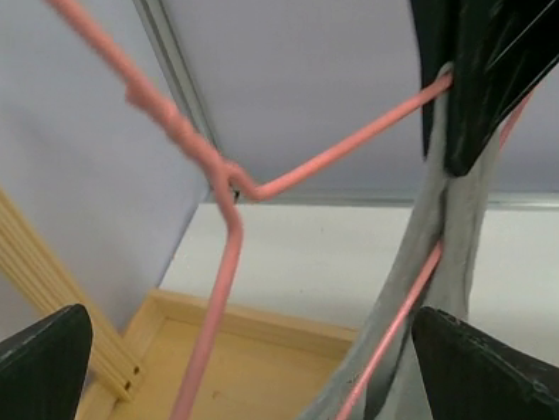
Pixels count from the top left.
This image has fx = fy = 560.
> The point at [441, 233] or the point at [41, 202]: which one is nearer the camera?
The point at [441, 233] is closer.
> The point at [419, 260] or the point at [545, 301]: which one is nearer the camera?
The point at [419, 260] is closer.
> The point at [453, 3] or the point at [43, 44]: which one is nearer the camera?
The point at [453, 3] is closer.
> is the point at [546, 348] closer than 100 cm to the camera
Yes.
